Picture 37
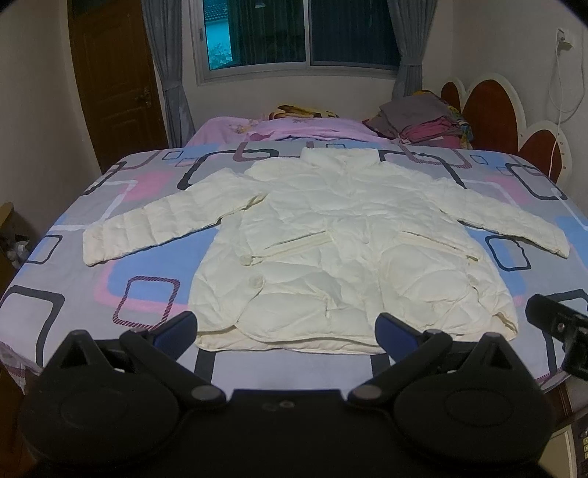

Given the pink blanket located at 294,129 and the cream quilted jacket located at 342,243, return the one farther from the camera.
pink blanket

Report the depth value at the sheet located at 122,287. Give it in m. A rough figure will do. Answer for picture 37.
0.4

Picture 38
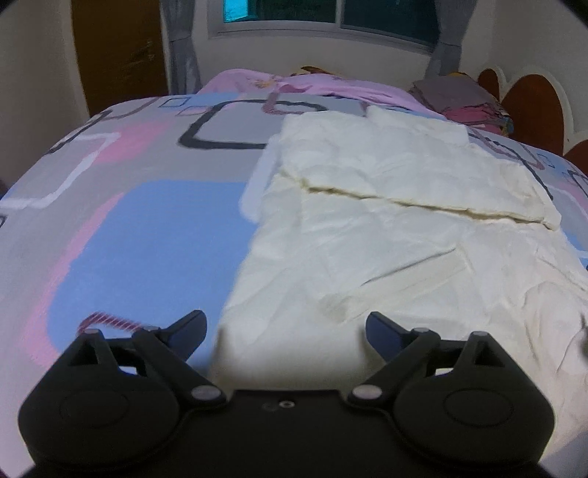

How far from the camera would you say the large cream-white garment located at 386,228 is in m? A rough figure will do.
0.3

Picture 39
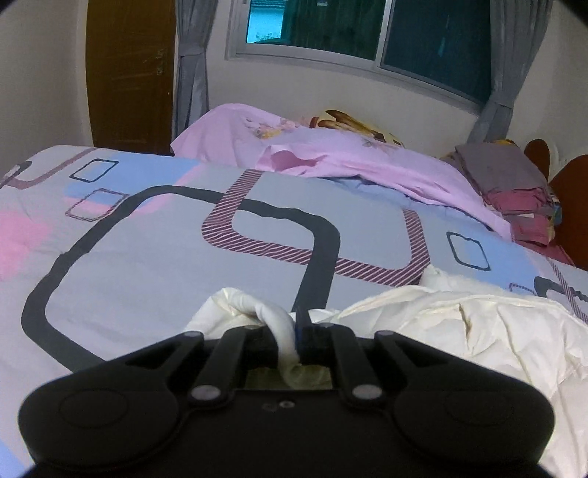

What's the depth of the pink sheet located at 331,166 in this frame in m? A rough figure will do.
0.5

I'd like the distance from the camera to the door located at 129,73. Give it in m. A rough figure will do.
1.4

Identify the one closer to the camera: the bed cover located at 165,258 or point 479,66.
bed cover located at 165,258

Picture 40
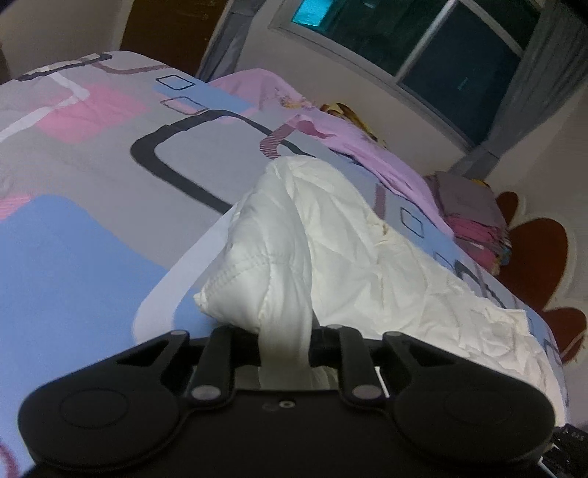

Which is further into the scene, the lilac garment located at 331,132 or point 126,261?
lilac garment located at 331,132

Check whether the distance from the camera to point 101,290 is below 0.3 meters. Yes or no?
yes

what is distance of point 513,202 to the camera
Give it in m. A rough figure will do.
1.4

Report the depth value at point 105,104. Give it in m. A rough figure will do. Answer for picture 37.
1.8

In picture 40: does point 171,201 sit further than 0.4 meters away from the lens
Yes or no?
no

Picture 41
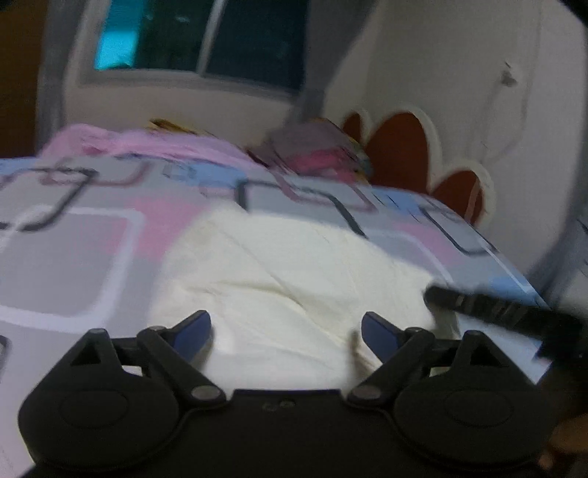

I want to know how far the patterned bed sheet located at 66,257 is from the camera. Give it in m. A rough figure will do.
0.3

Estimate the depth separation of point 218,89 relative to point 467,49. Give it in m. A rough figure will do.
0.7

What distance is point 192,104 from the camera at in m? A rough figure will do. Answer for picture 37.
2.0

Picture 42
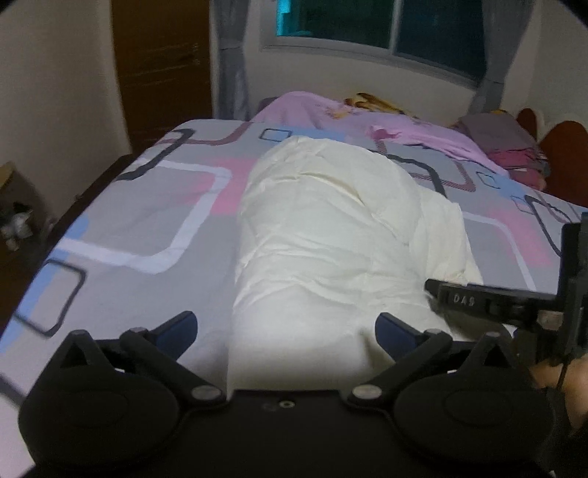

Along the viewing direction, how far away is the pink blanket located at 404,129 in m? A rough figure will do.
0.8

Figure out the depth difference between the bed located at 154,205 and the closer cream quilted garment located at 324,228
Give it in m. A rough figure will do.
0.2

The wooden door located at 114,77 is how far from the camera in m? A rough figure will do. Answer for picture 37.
1.7

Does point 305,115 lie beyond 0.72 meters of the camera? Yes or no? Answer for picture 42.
yes

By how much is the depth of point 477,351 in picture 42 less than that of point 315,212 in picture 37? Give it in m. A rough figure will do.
0.5

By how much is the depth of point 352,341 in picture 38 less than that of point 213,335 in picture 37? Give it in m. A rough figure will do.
0.2

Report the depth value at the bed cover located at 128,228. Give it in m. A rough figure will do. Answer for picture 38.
0.3

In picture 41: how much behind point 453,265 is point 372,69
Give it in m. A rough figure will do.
1.2

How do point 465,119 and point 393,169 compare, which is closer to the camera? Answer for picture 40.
point 393,169

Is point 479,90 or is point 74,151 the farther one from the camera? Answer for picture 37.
point 74,151

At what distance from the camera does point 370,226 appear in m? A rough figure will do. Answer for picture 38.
0.3

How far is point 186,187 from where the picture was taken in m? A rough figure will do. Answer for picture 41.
0.5

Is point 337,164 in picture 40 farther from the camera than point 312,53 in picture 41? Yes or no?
no

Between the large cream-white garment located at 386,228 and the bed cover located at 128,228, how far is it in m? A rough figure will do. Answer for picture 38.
0.3

